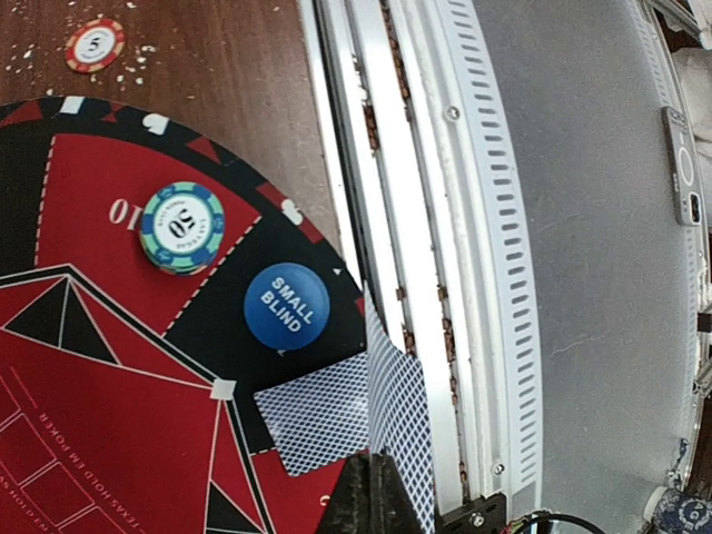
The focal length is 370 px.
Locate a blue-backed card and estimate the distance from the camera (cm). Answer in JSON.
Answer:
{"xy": [398, 434], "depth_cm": 11.7}

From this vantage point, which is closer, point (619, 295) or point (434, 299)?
point (434, 299)

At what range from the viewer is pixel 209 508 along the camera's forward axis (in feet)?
0.63

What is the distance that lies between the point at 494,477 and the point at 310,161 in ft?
0.90

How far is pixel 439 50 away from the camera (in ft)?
0.78

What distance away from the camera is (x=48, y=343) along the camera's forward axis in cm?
15.7

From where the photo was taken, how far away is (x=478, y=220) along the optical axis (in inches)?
9.83

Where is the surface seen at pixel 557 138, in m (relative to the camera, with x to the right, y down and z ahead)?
(0.164, -0.120, 0.279)

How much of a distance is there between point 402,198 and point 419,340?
92 mm

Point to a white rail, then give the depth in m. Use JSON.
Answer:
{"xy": [445, 223], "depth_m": 0.242}

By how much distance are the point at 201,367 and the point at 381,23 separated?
0.828 feet

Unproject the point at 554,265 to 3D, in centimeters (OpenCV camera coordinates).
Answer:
(15.2, -1.0, 27.8)

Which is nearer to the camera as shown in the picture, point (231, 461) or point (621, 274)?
point (231, 461)

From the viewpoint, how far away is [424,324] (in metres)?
0.24

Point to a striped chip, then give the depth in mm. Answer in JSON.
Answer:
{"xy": [183, 227], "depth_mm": 158}

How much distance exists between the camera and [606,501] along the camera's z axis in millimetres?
341

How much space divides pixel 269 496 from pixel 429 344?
14.5 cm

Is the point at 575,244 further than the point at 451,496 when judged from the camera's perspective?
Yes

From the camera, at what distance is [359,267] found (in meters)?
0.23

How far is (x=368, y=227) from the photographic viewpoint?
226 mm
